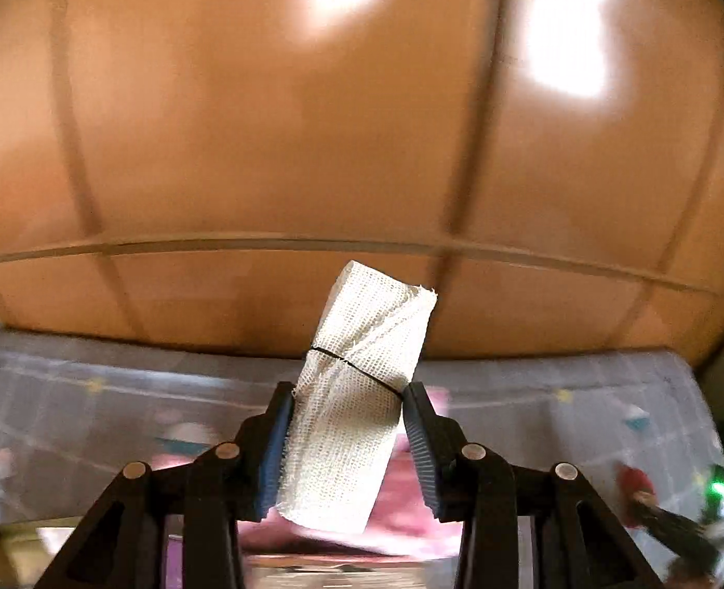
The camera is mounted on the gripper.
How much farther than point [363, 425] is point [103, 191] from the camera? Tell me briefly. How much farther point [103, 191] is than point [363, 425] from the camera: 4.1in.
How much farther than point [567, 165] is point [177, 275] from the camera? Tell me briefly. How much farther point [177, 275] is than point [567, 165] from the camera: 2.2in.
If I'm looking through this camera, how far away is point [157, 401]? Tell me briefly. Relative to the camera, point [157, 401] sits at a depth of 11.8in.
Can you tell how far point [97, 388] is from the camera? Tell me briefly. Along the camera's viewing axis, point [97, 388] is 11.5in out.
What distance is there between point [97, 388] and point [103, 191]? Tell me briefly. As the crow flies, point [97, 388] to point [103, 191] is 9.9in.
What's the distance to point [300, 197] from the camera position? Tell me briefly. Measured from the camera, point [300, 197] is 10.0in away.
